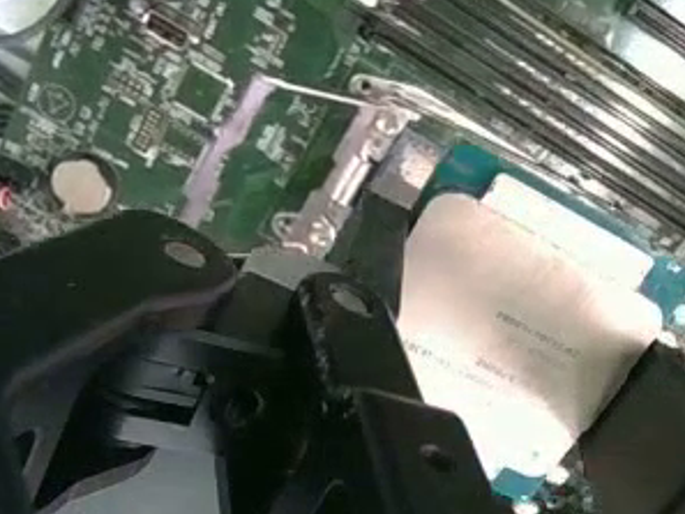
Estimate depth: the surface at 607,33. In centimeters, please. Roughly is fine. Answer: 30 centimeters.
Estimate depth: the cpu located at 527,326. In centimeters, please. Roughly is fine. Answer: 14 centimeters.
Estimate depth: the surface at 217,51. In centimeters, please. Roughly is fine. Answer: 31 centimeters.
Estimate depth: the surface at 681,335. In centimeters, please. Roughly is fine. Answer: 33 centimeters.
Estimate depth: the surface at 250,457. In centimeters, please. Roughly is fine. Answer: 11 centimeters.
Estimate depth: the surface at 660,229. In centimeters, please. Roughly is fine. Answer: 32 centimeters.
